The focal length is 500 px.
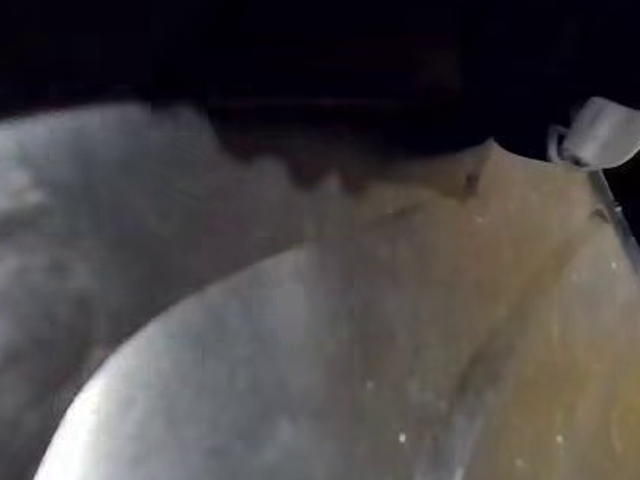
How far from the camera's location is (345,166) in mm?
83

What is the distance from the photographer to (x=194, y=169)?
0.07 m

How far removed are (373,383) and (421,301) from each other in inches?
0.71

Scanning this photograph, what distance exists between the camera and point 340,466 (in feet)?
0.24

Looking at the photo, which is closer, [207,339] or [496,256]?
[207,339]

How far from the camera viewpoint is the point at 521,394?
0.10 metres

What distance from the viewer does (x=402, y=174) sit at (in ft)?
0.29

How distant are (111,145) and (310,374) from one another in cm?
4.2

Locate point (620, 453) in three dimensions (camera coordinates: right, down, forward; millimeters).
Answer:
(74, 53, 114)

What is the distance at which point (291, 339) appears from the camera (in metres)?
0.07

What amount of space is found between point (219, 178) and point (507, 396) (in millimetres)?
73

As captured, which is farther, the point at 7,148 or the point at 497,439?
the point at 497,439

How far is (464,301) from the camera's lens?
3.74 inches

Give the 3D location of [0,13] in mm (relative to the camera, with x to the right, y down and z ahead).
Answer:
(-35, -25, 57)

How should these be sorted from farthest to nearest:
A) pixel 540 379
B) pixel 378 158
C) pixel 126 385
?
pixel 540 379 > pixel 378 158 > pixel 126 385

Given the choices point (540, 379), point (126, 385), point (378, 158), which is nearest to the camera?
point (126, 385)

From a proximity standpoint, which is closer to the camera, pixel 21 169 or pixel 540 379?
pixel 21 169

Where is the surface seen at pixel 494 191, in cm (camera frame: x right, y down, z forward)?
(3.8, -1.1, 10.3)

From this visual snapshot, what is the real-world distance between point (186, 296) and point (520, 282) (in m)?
0.07

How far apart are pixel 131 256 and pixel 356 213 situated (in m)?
0.04

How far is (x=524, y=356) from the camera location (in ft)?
0.34

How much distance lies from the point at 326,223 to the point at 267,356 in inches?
0.91

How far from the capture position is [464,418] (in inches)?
3.50
